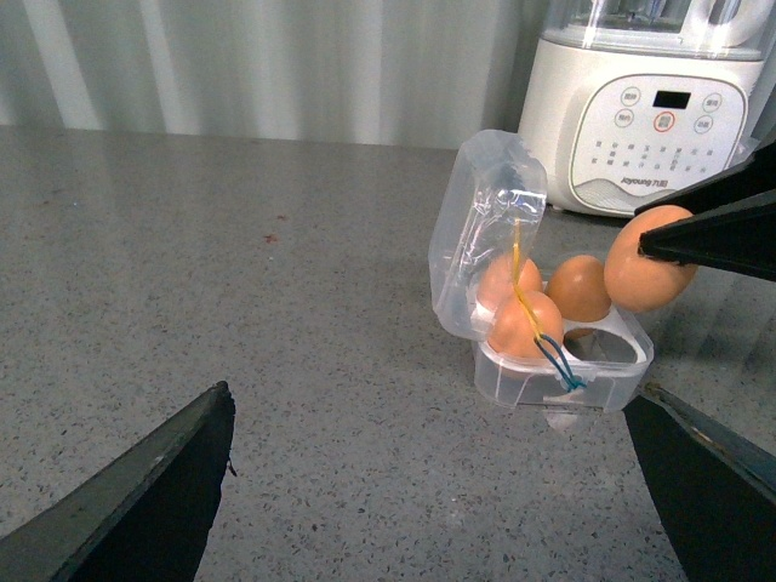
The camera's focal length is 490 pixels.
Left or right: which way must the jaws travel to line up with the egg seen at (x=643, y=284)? right
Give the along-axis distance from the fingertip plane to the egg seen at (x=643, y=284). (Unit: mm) 130 mm
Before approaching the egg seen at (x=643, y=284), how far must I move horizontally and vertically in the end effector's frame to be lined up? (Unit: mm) 117 mm to the right and 43 mm down
